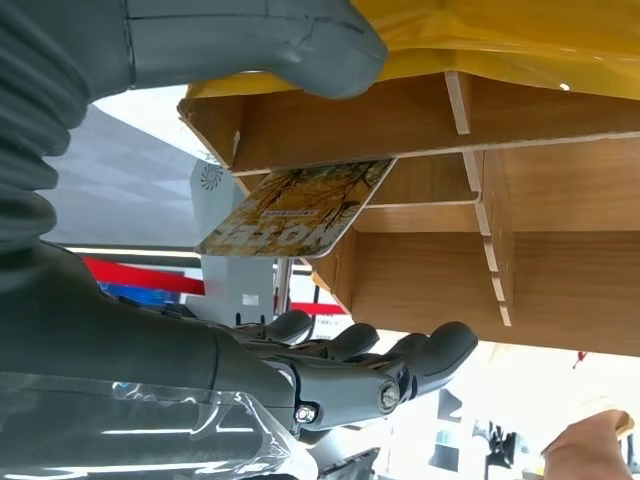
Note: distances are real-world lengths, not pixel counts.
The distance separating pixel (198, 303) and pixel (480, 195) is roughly 114 centimetres.
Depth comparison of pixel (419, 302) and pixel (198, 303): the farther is pixel (198, 303).
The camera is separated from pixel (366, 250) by 29 centimetres.
